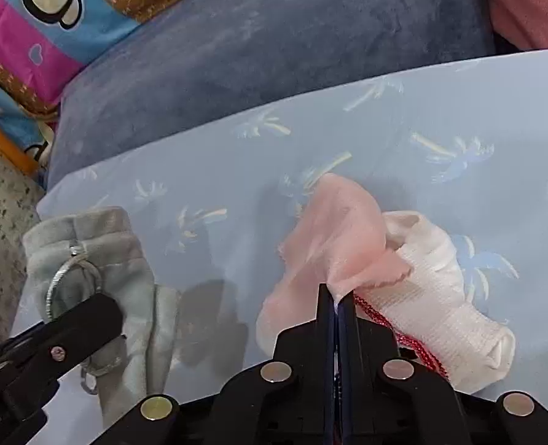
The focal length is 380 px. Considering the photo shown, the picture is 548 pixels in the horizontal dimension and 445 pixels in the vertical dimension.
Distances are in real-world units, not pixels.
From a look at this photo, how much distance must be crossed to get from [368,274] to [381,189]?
95mm

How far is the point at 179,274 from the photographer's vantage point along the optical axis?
10.09 inches

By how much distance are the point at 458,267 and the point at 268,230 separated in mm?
120

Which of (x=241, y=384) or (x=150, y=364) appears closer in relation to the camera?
(x=241, y=384)

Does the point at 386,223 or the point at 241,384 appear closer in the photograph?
the point at 241,384

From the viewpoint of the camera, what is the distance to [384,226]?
0.150 meters

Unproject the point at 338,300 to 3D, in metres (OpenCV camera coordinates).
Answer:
(0.020, 0.025, 0.119)

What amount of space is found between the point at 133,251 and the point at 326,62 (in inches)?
15.65

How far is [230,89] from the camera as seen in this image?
0.448 m

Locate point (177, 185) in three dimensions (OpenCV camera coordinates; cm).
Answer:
(-8.2, -3.1, 31.3)

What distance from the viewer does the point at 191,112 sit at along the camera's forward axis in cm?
44.6

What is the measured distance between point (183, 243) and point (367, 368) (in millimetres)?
207

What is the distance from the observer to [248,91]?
1.486 ft

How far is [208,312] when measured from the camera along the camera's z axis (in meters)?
0.227

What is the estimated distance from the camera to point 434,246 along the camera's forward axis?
15.4 centimetres

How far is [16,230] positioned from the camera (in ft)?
2.203

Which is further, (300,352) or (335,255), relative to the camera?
(335,255)

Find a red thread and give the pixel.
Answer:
(383, 315)
